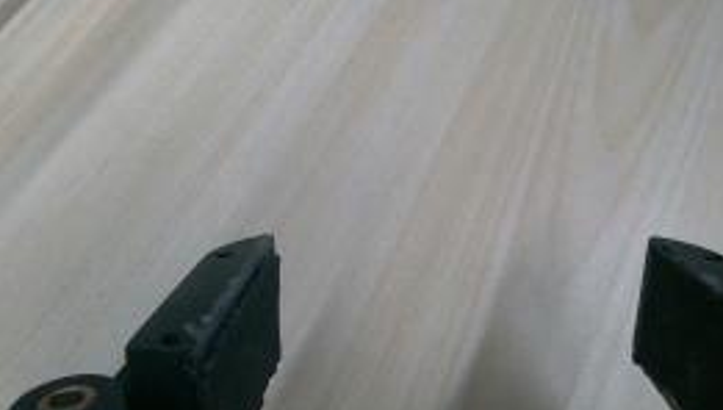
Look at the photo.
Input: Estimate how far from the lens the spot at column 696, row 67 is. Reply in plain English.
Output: 6.4 inches from the camera.
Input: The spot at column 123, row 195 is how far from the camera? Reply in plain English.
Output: About 5.3 inches from the camera.
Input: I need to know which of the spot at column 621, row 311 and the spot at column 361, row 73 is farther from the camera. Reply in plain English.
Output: Looks like the spot at column 361, row 73.
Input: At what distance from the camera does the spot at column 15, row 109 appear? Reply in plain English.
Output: Somewhere near 5.6 inches.
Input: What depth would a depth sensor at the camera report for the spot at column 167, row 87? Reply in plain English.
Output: Maybe 5.8 inches.
